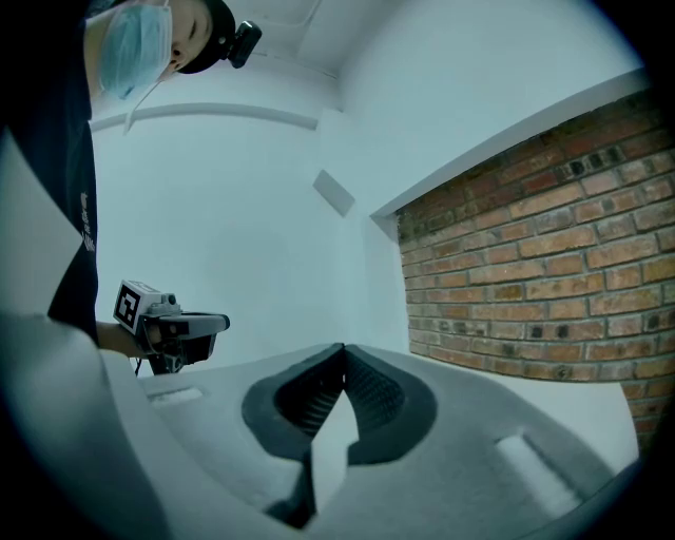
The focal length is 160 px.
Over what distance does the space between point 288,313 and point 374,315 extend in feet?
1.208

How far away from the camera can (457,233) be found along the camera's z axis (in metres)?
0.500

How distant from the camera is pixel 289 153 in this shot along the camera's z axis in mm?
774

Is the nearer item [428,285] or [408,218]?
[428,285]

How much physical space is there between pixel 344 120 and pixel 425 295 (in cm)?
115.4

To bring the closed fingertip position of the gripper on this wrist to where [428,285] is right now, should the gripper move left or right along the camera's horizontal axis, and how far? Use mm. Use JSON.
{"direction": "right", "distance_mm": 378}

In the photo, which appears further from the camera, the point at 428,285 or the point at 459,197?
the point at 428,285

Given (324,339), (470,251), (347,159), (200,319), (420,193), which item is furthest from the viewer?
(347,159)

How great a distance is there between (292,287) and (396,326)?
497mm

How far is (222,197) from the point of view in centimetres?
60.7

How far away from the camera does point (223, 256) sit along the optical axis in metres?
0.579

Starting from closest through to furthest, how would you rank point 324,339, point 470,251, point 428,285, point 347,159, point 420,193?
point 470,251, point 420,193, point 428,285, point 324,339, point 347,159

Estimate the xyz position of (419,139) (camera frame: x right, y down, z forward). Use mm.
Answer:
(283, -454, 441)

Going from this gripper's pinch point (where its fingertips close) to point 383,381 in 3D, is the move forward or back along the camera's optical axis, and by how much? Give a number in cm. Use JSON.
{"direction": "back", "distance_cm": 4.1}

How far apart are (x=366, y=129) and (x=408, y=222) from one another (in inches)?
22.13

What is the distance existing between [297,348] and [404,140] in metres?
0.956

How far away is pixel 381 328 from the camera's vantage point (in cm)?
65.5

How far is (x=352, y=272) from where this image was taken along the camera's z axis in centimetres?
75.8

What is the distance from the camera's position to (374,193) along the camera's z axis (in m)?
0.678

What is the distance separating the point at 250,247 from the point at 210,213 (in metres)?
0.254

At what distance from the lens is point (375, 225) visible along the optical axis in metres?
0.740

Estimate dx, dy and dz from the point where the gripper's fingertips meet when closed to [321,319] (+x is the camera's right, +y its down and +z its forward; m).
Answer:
(-0.076, 0.178, 0.585)

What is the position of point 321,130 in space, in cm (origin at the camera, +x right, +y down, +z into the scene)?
(-11.3, -84.4, 79.8)

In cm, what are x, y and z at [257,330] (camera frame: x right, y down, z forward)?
(-33.4, 25.8, 58.4)

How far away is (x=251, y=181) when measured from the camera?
0.671 metres

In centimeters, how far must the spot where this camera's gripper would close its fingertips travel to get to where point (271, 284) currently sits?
60.2

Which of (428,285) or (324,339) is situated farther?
(324,339)
